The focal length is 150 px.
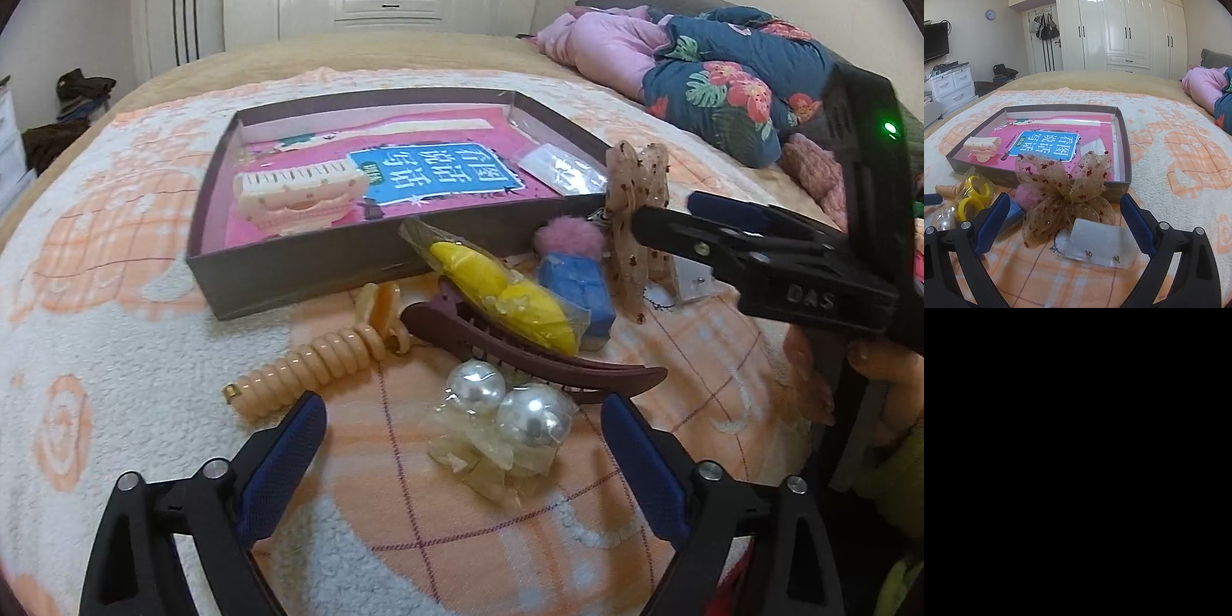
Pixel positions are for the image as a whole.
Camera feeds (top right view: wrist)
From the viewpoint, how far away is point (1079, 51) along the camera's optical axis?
6.965 ft

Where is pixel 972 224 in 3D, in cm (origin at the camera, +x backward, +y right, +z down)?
(-6.1, -6.1, 4.1)

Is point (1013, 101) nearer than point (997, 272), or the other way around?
point (997, 272)

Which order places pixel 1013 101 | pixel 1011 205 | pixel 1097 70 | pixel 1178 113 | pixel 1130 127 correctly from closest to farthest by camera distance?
1. pixel 1011 205
2. pixel 1130 127
3. pixel 1178 113
4. pixel 1013 101
5. pixel 1097 70

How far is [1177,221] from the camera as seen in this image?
0.421ft

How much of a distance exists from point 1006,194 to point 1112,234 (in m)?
0.10

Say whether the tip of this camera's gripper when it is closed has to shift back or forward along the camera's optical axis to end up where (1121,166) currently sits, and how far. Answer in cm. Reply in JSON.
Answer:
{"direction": "forward", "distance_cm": 7.6}

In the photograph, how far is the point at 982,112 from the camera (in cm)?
45.6

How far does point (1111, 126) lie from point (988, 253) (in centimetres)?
31.9

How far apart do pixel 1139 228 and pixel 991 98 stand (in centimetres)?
79.5

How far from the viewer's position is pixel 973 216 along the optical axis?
12.3cm

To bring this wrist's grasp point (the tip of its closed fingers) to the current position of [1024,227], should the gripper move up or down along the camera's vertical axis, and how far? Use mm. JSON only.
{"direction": "down", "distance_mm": 32}

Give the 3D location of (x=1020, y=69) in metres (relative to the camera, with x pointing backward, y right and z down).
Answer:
(-2.603, -1.194, -1.845)

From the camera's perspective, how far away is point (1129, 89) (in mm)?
624

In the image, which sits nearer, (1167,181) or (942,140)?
(1167,181)

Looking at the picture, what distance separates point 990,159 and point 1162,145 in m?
0.33

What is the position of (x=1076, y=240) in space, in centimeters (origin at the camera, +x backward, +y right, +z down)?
(-11.1, 0.0, 7.5)

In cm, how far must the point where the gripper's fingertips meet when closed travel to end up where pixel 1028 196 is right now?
4.4

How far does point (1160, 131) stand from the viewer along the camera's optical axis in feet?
0.96

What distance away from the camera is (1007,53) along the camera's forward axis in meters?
2.06

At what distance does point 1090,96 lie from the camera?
0.48 metres

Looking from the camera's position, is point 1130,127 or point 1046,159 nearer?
point 1046,159

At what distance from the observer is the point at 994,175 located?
0.17m

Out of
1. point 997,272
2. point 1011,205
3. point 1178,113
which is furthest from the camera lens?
point 1178,113

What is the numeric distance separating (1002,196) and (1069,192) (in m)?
0.06

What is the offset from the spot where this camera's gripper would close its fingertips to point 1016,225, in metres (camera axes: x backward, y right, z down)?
(-0.010, -0.057, 0.042)

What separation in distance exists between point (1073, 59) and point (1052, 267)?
2805mm
